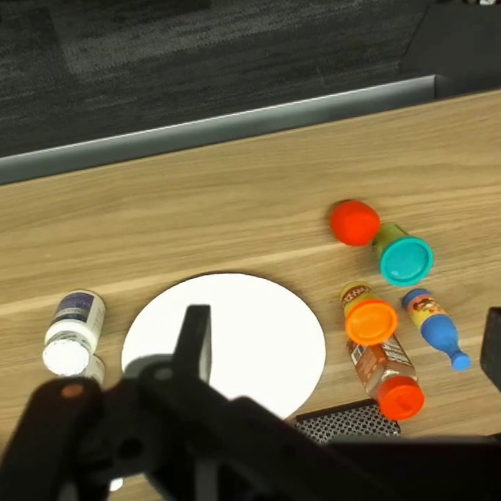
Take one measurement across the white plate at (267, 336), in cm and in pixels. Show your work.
Actual size ≈ 20.5 cm
Edges: (144, 307), (324, 364)
Size in pixels = √((324 − 144)² + (364 − 307)²) = 189 px
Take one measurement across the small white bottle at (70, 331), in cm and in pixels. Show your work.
Actual size ≈ 4.6 cm
Edges: (50, 323), (97, 343)
Size in pixels = √((97 − 50)² + (343 − 323)²) = 51 px
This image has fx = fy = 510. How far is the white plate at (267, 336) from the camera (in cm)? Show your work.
Depth = focal length × actual size ÷ size in pixels = 510 × 20.5 ÷ 189 = 55.3 cm
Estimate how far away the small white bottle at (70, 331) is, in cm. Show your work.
Depth = focal length × actual size ÷ size in pixels = 510 × 4.6 ÷ 51 = 46.0 cm
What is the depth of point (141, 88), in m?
1.431
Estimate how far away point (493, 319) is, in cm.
15.4
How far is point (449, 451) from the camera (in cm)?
9.3
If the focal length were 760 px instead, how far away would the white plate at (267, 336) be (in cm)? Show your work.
Depth = focal length × actual size ÷ size in pixels = 760 × 20.5 ÷ 189 = 82.4 cm
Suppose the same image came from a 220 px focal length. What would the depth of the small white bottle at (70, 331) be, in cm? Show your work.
Depth = focal length × actual size ÷ size in pixels = 220 × 4.6 ÷ 51 = 19.8 cm
